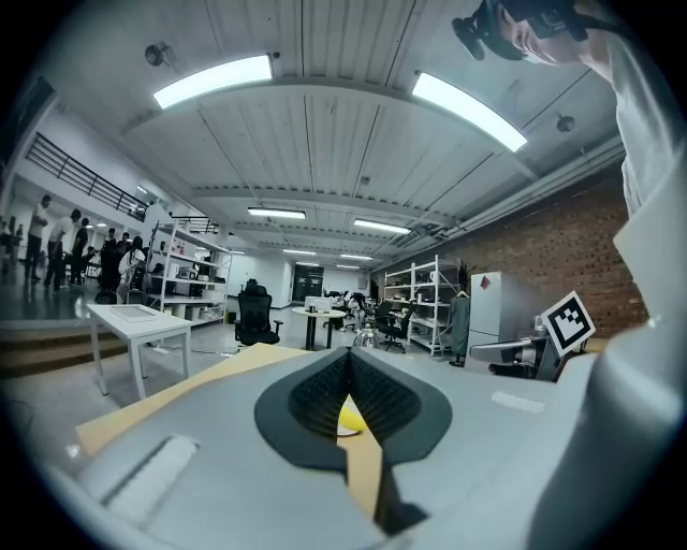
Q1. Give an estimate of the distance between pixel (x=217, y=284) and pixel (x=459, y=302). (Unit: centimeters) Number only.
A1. 514.2

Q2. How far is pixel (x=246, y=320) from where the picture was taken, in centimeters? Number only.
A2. 206.3

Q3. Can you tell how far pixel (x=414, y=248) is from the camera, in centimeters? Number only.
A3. 482.6

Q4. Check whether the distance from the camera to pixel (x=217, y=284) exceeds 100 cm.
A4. Yep

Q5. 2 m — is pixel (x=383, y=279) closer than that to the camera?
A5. Nope

